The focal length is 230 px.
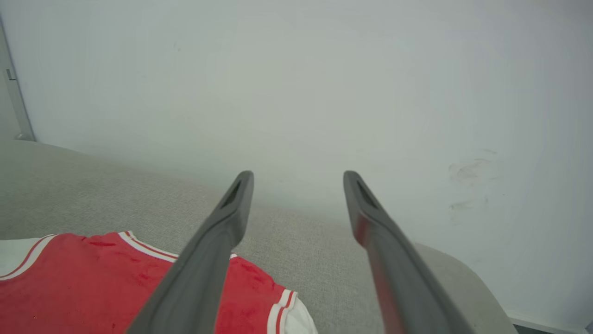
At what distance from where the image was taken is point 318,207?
636 millimetres

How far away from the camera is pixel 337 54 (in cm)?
49.1

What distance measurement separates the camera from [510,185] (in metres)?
0.511

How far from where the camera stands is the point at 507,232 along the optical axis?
1.816ft

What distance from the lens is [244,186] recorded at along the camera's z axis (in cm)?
9.7

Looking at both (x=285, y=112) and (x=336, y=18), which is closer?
(x=336, y=18)

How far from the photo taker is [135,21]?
0.553 meters

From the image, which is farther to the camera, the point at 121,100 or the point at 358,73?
the point at 121,100

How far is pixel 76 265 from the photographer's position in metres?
0.234

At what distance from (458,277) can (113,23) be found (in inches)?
37.97

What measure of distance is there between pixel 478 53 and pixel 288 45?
0.392 meters

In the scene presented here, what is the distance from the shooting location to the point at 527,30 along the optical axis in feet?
1.335

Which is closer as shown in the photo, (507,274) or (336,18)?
(336,18)

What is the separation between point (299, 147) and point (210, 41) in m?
0.333

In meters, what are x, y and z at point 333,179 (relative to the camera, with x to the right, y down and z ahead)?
(0.098, 0.039, 0.596)

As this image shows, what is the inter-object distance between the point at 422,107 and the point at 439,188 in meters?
0.207

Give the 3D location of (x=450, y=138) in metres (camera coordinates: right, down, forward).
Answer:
(0.350, -0.057, 0.503)

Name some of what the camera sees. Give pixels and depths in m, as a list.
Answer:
- red cloth [93, 287]: 0.218 m
